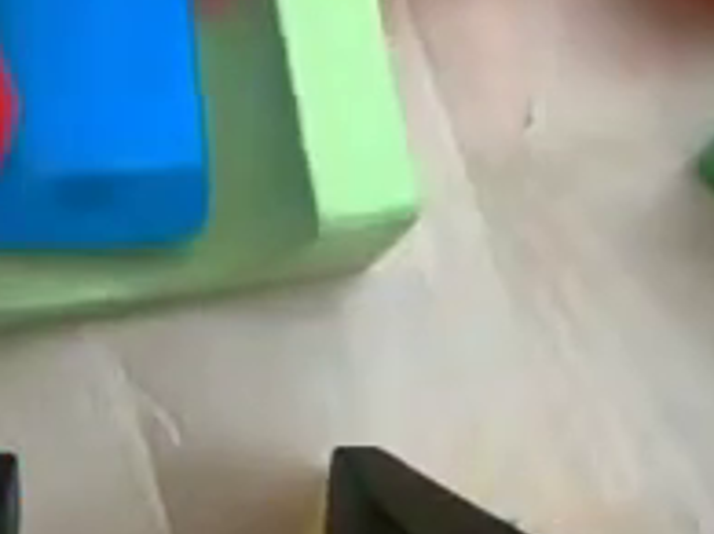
Estimate the camera's range to the point at 638,126. [inches] Leave out the unit. -> 6.2
hey which is further back, the point at 162,27 or the point at 386,440 -> point at 386,440
How far is the point at 221,345 from me, looking through this camera? [inches] Leave out the unit. -> 5.7
What distance separates the point at 679,67 from the camera? [inches] Leave out the unit. -> 6.3
the point at 426,188 or the point at 309,221 nearer to camera -> point at 309,221
Kindly provide the distance between the point at 162,27 and the point at 221,345. [inches] Leave out the unit. -> 1.7
Estimate, in the real 3D scene, the distance from the point at 426,188 to the point at 679,67. [inches] Leave out the unit. -> 1.4
